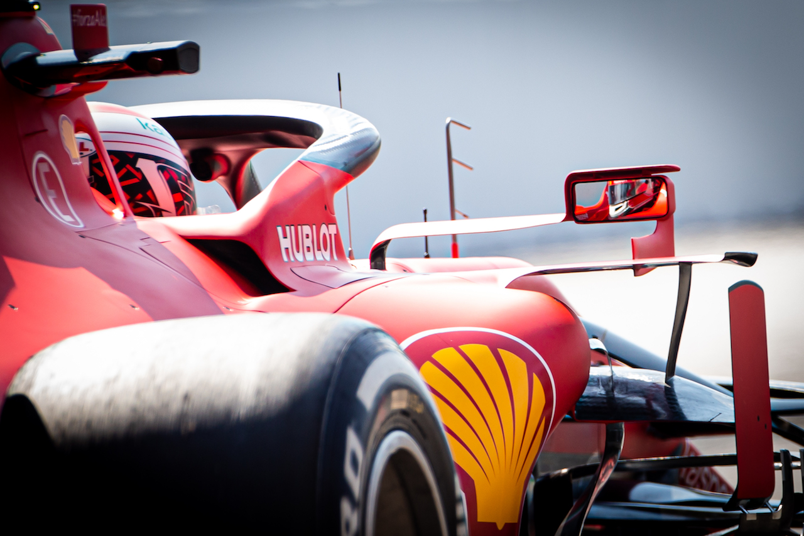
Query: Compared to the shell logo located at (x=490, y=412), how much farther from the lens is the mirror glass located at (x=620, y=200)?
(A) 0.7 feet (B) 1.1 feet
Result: (B)
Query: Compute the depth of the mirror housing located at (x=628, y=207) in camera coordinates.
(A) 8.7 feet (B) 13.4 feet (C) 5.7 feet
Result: (C)
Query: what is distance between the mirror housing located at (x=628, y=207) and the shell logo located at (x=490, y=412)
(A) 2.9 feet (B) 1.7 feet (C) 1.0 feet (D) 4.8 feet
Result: (B)
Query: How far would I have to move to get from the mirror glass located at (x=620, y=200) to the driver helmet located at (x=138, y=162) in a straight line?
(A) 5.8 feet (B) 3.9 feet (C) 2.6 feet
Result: (C)
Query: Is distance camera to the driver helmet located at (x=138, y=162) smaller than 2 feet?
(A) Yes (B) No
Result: (B)
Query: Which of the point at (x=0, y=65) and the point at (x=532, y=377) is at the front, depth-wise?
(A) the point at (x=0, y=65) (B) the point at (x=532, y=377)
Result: (A)
